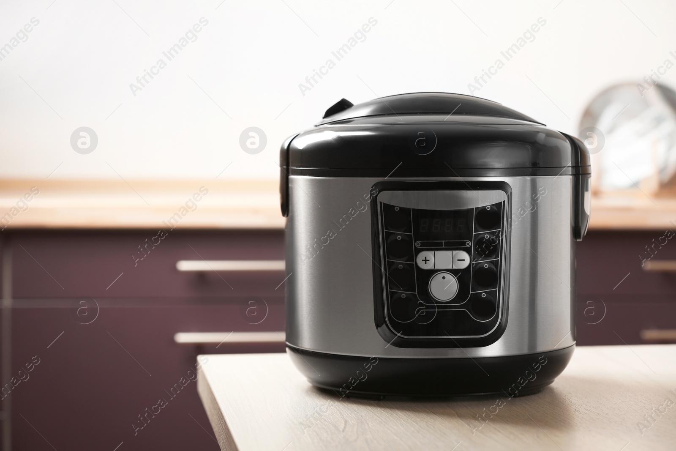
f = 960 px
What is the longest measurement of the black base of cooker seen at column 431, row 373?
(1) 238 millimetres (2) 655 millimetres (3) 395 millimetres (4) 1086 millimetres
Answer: 1
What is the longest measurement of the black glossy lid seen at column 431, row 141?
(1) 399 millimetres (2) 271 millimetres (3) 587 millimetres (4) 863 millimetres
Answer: 2
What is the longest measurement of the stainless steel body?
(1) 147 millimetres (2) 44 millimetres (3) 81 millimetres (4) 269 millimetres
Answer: 4
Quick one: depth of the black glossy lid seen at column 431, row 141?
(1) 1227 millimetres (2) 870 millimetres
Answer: 2
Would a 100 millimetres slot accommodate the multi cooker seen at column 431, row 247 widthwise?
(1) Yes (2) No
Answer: 2
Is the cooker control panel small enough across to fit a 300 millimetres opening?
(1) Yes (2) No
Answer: 1
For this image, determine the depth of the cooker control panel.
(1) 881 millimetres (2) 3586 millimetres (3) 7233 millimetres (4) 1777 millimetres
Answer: 1
